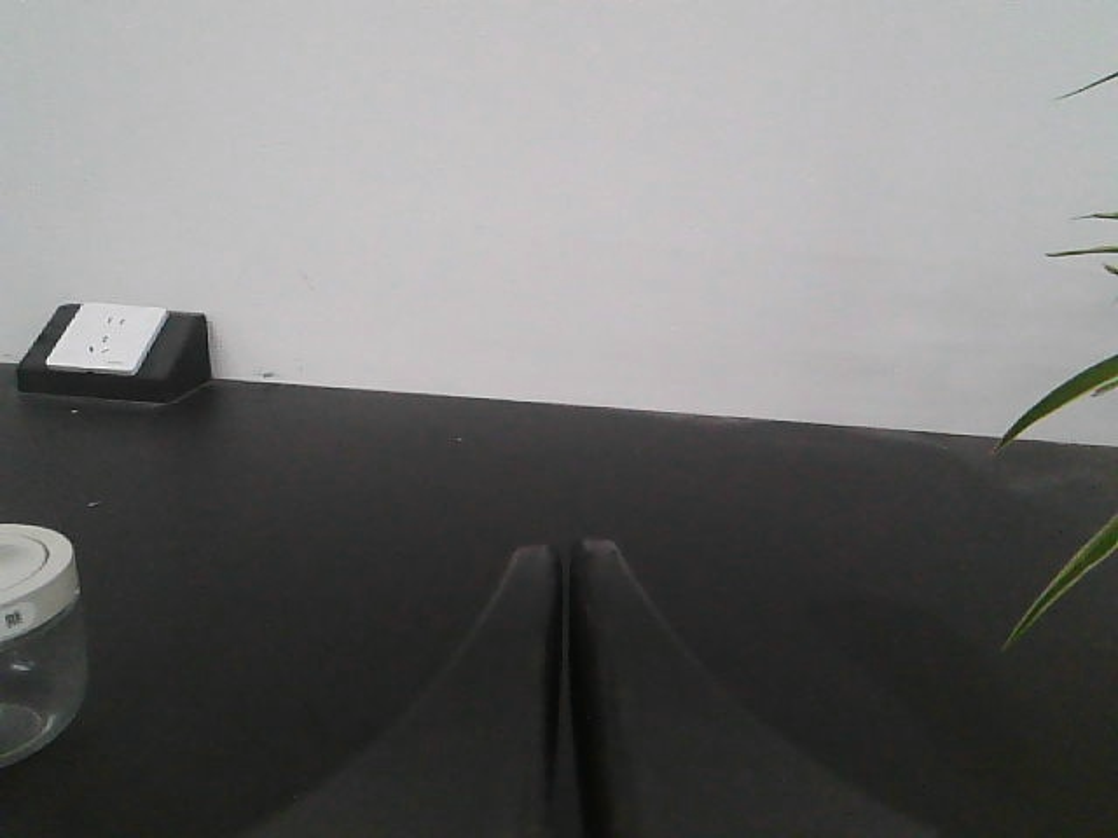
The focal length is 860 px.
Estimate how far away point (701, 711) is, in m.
0.079
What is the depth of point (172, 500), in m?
0.626
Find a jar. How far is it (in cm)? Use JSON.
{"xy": [41, 610], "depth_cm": 35.6}
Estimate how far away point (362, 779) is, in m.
0.069
